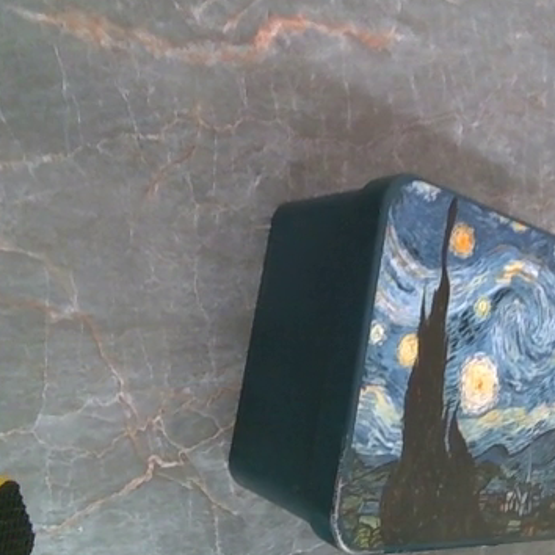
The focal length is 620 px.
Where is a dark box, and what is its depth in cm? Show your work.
Location: (441, 351)
Opposite edges: (409, 550), (467, 200)
Span in the image = √((467 − 409)² + (550 − 200)²) = 355 px
True span ≈ 12.6 cm
Distance = focal length × true span / span in the image = 620 × 12.6 / 355 = 22.0 cm
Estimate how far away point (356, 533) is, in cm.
19.8
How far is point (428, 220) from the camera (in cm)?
21.7
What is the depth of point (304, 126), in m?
0.278
